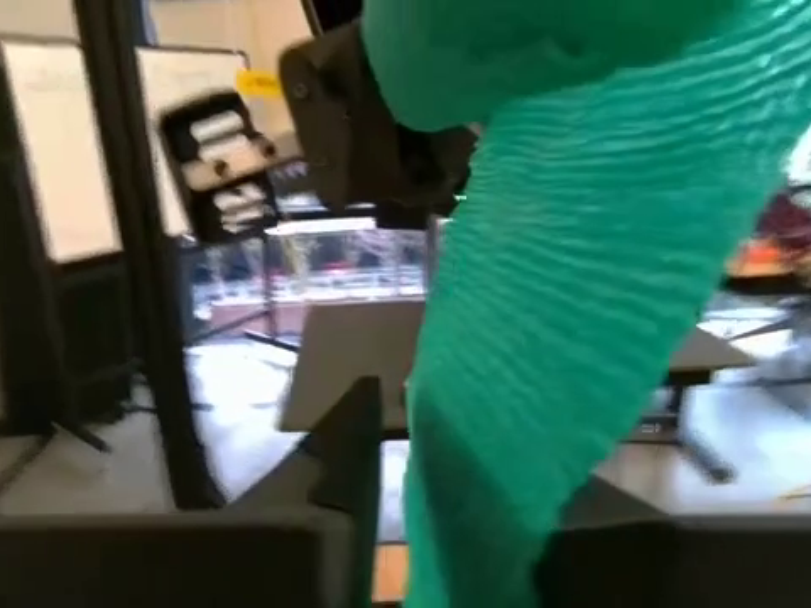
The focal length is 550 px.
Please report the distance between the fingertips and the strip at (566, 321). Use cm.
About 4.0 cm from the strip at (566, 321).
